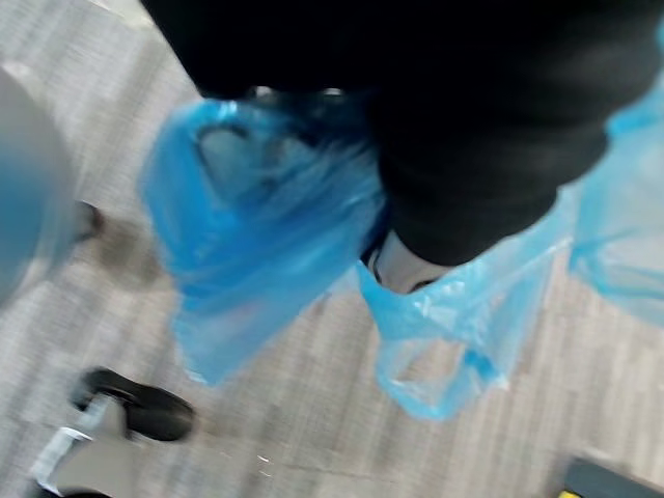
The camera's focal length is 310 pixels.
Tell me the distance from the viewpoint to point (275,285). 4.2 inches
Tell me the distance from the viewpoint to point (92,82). 20.9 inches
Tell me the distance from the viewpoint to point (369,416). 27.1 inches
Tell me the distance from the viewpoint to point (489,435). 32.4 inches
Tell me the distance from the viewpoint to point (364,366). 27.0 inches
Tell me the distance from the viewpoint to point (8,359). 18.7 inches
